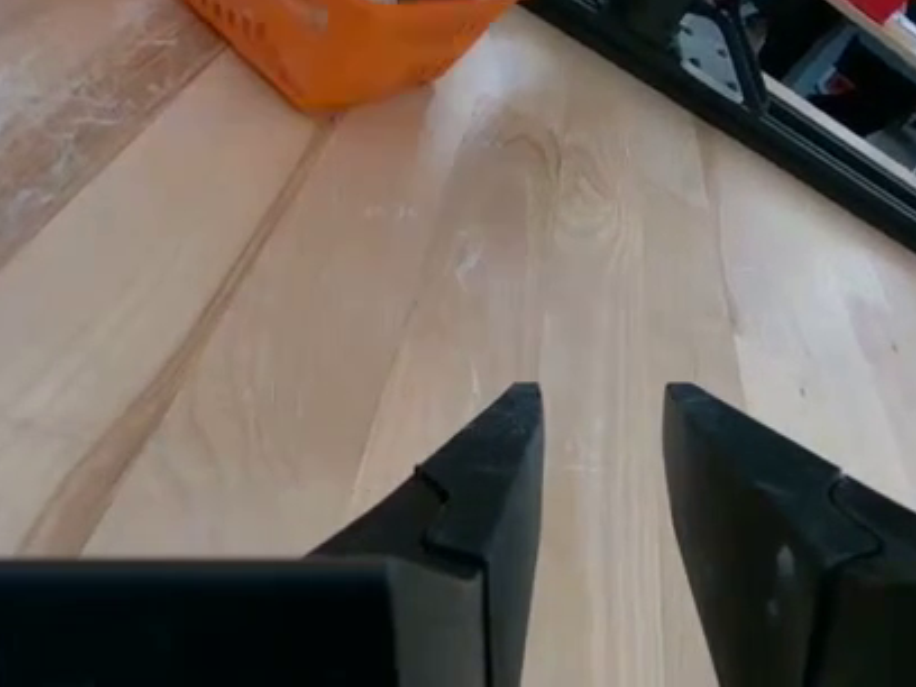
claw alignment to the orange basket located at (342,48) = 74 millimeters left / 46 millimeters up
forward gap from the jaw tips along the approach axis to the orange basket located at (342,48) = 160 millimeters
